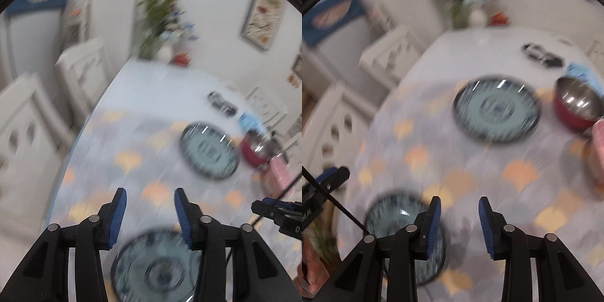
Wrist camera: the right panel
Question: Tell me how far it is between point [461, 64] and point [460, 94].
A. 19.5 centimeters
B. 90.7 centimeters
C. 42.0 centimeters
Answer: A

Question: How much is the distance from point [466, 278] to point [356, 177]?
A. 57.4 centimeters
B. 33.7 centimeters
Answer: B

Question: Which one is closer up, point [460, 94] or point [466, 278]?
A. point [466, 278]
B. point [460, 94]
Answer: A

